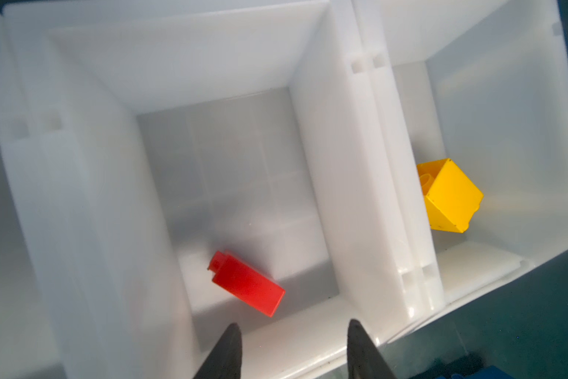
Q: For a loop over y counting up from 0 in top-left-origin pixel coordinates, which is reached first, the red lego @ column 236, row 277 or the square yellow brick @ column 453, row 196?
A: The square yellow brick.
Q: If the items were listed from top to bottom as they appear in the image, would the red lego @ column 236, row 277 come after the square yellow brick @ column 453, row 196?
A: Yes.
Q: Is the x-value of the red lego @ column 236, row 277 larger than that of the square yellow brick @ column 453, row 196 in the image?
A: No.
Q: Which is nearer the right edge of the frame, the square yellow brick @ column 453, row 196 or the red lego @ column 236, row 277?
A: The square yellow brick.
